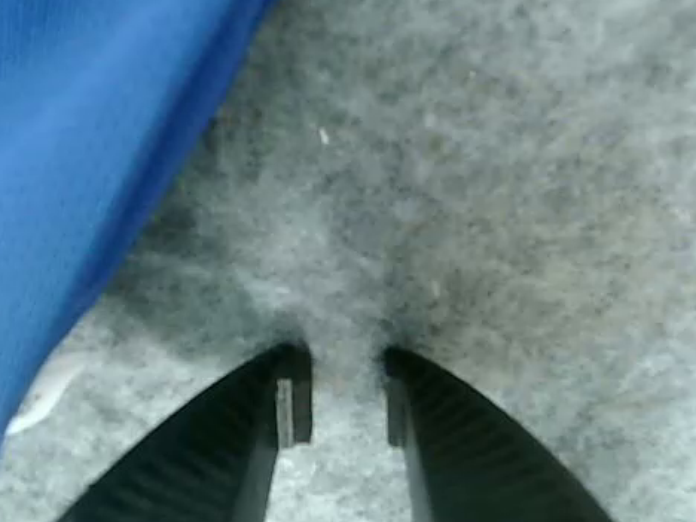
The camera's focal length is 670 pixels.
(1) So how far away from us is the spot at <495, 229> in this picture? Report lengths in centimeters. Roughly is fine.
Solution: 13
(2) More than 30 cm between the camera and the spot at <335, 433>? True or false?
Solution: false
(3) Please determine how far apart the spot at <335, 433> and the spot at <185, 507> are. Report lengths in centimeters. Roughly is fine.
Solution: 8
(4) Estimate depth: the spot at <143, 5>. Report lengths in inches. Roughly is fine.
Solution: 4
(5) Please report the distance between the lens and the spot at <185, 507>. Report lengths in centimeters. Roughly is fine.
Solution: 9
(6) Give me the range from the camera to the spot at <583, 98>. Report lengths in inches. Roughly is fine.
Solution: 5
